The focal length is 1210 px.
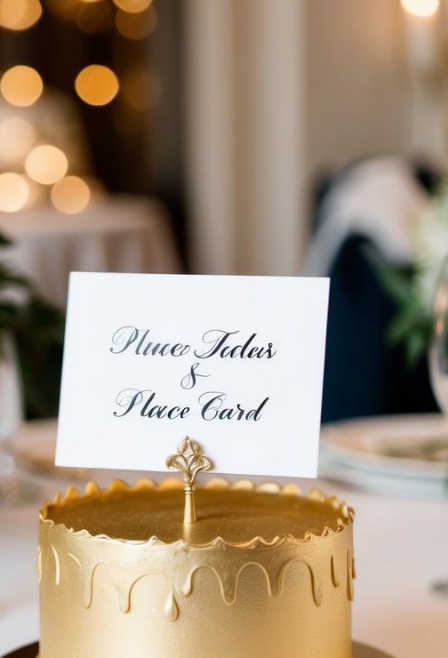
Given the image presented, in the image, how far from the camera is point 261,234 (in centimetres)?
666

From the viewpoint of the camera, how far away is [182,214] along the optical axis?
6929 millimetres

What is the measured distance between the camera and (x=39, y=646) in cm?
71

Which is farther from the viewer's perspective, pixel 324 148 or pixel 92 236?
pixel 324 148

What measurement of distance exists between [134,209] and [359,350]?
275 cm

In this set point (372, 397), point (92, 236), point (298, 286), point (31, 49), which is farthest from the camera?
point (31, 49)

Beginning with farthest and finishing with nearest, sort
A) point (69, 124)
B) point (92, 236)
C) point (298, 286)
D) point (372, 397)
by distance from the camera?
point (69, 124) > point (92, 236) > point (372, 397) > point (298, 286)

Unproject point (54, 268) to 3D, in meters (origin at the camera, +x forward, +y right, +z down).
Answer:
(4.19, -0.59, -0.21)

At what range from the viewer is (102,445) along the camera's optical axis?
683 mm

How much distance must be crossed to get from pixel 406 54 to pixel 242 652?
6.08 metres

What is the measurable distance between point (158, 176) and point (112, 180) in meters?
0.34

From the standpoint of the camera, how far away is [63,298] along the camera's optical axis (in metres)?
4.22

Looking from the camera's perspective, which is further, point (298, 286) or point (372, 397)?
point (372, 397)

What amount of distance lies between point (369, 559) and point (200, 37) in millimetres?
5892

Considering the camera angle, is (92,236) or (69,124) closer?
(92,236)

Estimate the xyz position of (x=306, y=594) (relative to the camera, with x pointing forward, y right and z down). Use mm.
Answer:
(631, 43, 140)

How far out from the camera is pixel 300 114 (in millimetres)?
6163

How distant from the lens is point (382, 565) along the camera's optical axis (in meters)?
1.05

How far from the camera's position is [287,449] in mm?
667

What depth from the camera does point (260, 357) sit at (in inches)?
26.5

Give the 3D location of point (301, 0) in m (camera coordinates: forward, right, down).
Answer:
(6.06, 0.38, -1.61)

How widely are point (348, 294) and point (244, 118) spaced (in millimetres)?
3861

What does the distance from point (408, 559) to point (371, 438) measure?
425 mm
